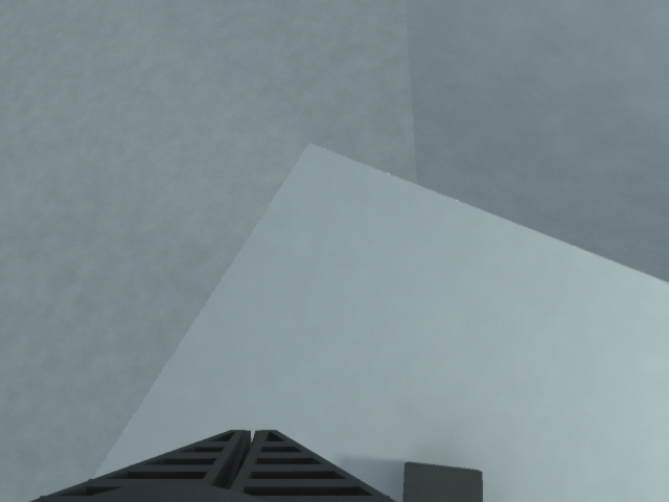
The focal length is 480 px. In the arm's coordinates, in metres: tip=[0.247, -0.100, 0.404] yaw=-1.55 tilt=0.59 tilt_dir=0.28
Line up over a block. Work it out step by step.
Block: pixel (441, 483)
Where the gripper would land: (383, 448)
Gap right in the picture ≈ 0.046 m
Gap up in the picture ≈ -0.025 m
Picture right, in the arm's axes = (cos(yaw), sin(yaw)) = (cos(-1.55), sin(-1.55)) = (0.021, -1.000)
Picture up, in the arm's axes = (-sin(yaw), cos(yaw)) = (1.000, 0.021)
Move = gap right · picture right + gap up · picture up = 0.046 · (0.021, -1.000) + (-0.025) · (1.000, 0.021) = (-0.024, -0.047) m
New position = tip + move = (0.247, -0.100) + (-0.024, -0.047) = (0.223, -0.147) m
Distance to move = √((-0.024)² + (-0.047)²) = 0.053 m
Lined up to begin with (within 0.02 m)? 0.053 ≥ 0.02, so no
